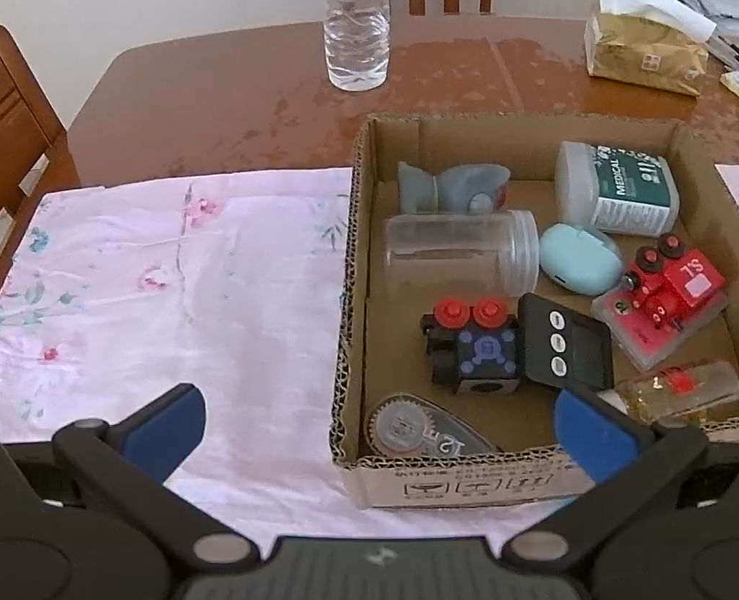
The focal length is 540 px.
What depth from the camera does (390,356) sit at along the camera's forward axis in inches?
12.23

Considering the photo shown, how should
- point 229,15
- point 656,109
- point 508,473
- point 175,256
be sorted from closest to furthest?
point 508,473, point 175,256, point 656,109, point 229,15

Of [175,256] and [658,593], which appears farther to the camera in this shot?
[175,256]

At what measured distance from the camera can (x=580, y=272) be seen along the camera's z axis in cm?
31.7

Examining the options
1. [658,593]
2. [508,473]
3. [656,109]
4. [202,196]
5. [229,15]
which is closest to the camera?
[658,593]

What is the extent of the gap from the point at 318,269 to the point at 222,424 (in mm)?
126

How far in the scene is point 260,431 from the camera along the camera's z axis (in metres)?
0.300

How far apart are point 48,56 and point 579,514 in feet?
5.401

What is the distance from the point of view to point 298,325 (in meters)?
0.343

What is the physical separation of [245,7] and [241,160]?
3.150 feet

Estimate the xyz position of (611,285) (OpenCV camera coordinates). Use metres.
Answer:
(0.151, -0.007, 0.315)

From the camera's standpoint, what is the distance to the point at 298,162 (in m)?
0.442

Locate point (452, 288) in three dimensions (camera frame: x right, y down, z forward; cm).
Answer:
(5.2, -0.7, 33.9)

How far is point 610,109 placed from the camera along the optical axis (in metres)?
0.472

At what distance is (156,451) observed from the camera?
0.366 ft

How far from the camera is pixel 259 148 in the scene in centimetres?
45.7

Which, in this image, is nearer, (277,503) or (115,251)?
(277,503)

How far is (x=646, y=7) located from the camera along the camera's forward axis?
1.430 feet

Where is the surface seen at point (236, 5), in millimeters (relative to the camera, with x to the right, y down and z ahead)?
(-335, -723, 1165)

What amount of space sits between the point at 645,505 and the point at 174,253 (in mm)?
371

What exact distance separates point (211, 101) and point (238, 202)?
0.173m

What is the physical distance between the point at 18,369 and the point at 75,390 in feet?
0.193

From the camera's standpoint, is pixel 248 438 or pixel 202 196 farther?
pixel 202 196
